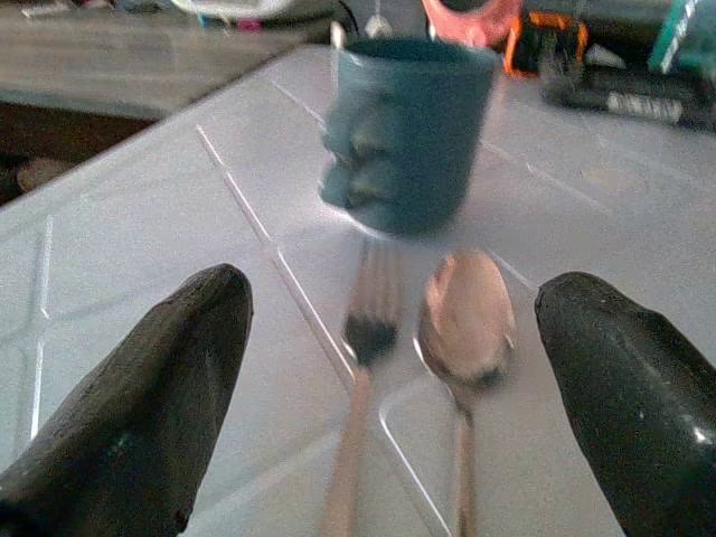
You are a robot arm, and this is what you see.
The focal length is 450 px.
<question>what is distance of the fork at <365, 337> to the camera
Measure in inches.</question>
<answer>6.9 inches</answer>
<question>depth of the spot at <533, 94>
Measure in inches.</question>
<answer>19.6 inches</answer>
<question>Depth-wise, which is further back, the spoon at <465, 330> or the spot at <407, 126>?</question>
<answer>the spot at <407, 126></answer>
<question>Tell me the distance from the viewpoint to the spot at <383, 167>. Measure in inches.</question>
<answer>8.4 inches</answer>
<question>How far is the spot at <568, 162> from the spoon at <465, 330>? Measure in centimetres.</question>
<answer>23.2 centimetres</answer>
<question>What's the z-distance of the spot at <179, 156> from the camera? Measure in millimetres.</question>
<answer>320 millimetres</answer>
